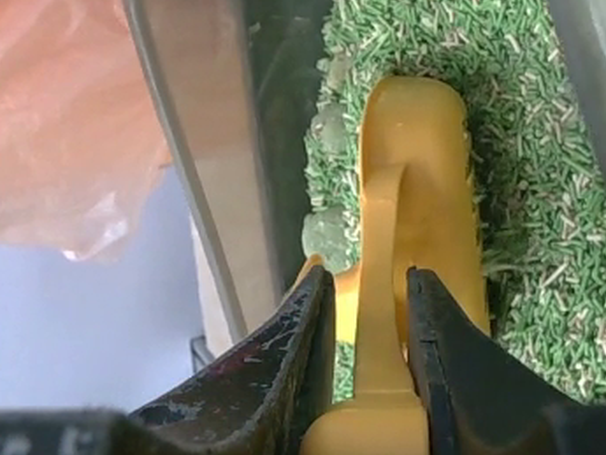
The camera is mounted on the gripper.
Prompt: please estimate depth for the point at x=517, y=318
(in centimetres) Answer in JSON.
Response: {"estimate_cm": 20.2}

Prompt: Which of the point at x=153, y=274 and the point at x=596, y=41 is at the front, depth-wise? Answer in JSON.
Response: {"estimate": "point at x=596, y=41"}

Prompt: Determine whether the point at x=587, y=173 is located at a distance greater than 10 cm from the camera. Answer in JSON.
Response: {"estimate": true}

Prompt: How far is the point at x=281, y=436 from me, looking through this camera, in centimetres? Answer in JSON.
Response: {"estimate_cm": 8.8}

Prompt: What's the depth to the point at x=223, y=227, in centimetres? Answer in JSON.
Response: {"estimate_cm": 26.7}

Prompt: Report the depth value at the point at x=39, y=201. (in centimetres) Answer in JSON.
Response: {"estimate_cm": 40.2}

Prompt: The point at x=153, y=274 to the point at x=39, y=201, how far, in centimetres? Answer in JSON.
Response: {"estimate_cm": 41.7}

